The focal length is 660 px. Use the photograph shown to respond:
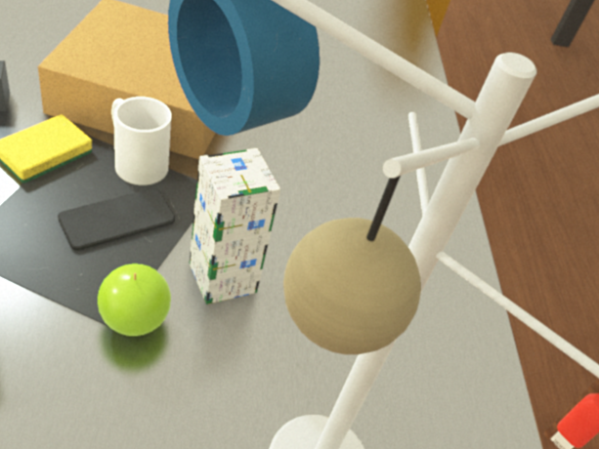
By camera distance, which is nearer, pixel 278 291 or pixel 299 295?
pixel 299 295

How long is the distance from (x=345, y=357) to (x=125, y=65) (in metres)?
0.54

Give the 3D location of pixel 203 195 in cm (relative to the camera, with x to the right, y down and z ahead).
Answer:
(-10.8, -3.3, 74.7)

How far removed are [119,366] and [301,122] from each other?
21.26 inches

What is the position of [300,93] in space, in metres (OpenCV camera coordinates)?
(0.001, -0.080, 0.402)

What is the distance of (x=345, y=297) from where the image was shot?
0.27 metres

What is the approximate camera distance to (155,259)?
0.86m

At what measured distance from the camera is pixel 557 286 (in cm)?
227.3

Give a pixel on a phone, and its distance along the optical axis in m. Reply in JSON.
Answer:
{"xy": [115, 219], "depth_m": 0.880}

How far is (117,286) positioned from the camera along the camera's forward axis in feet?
2.39

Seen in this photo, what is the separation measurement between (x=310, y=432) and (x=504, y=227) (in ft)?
6.15

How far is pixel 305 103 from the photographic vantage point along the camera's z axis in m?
0.42

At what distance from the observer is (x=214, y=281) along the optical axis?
795 millimetres

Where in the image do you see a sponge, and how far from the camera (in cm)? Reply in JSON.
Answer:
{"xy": [42, 148], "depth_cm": 92.2}

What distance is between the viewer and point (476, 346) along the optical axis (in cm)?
86.0

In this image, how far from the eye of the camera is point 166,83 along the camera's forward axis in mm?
979

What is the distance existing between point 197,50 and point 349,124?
2.345 feet

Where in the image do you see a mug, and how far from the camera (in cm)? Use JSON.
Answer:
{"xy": [141, 146], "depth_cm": 89.3}

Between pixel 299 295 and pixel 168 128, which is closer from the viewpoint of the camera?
pixel 299 295

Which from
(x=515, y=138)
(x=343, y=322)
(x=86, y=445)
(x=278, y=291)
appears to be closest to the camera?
(x=343, y=322)
